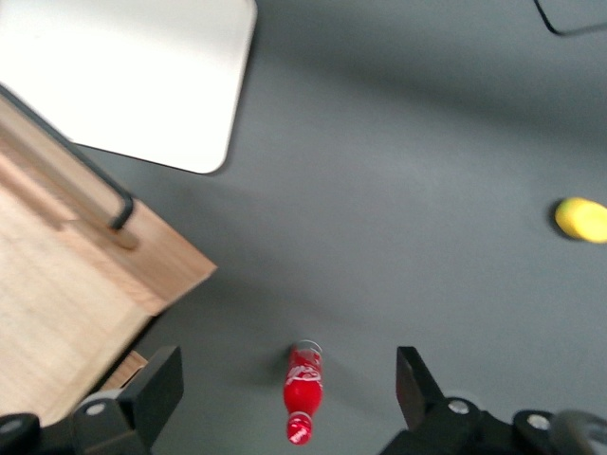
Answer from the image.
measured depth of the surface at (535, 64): 532 millimetres
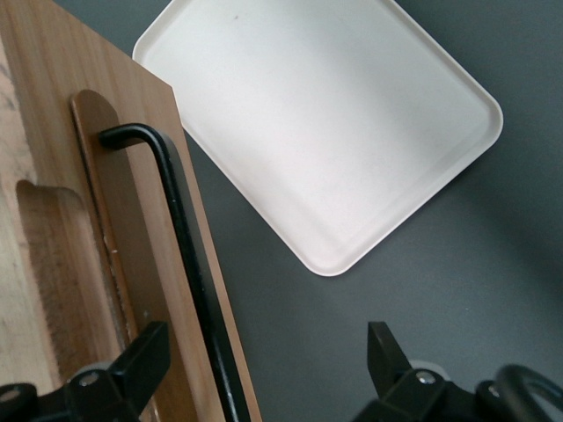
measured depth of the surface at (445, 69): 372 millimetres
